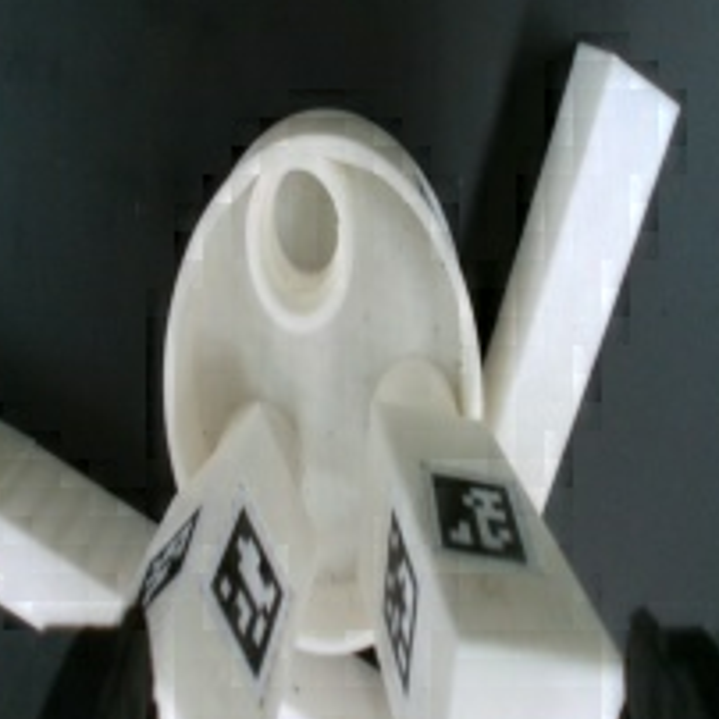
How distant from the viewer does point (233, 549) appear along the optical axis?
0.156m

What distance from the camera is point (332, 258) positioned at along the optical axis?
183 mm

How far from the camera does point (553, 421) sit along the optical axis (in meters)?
0.175

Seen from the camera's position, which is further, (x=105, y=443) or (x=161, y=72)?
(x=105, y=443)

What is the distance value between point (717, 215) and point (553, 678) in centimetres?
12.7

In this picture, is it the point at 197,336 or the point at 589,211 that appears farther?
the point at 197,336

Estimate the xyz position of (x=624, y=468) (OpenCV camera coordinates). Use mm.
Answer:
(99, 23, 211)

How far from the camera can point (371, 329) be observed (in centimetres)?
19.6

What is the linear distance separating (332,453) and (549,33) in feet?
0.354

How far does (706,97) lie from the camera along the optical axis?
18.3 centimetres

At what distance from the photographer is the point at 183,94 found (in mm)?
190

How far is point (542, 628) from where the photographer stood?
4.71 inches

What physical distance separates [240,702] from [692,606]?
0.179 metres

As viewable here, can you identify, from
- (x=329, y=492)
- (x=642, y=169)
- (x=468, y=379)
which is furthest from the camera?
(x=329, y=492)

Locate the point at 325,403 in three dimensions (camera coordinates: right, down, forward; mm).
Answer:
(-12, 9, 203)

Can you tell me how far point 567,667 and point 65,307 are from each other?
0.597ft

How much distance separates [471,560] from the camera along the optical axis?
0.428 feet

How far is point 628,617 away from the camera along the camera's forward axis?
0.737 feet

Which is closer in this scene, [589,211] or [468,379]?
[589,211]

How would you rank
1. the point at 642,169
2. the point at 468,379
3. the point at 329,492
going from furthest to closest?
1. the point at 329,492
2. the point at 468,379
3. the point at 642,169

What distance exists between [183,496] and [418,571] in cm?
8.4

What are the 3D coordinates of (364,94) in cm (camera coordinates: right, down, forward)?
(0.2, -4.9, 18.7)
